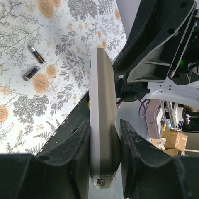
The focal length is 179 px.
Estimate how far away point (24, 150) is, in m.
0.35
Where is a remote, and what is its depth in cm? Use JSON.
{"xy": [102, 83], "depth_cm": 14.8}
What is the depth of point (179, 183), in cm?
3.4
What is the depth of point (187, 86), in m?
0.51
